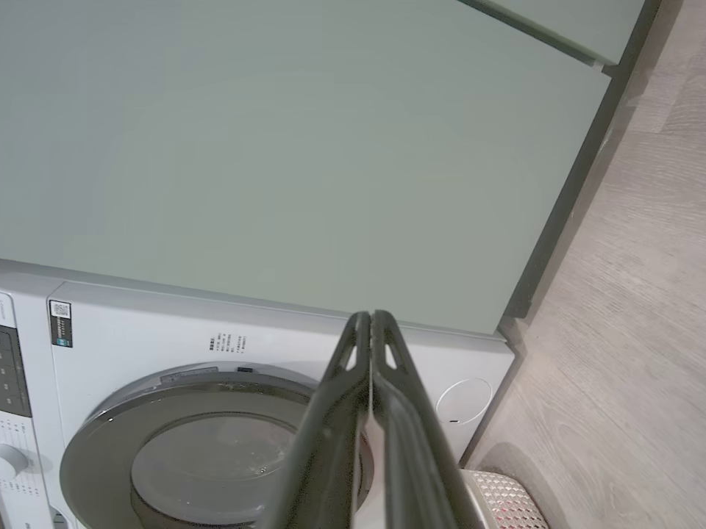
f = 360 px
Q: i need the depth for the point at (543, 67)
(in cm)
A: 46.9 centimeters
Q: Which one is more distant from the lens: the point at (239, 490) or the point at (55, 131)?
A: the point at (239, 490)
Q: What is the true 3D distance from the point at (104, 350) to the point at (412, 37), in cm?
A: 56.0 centimeters
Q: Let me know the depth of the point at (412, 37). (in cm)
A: 43.2 centimeters
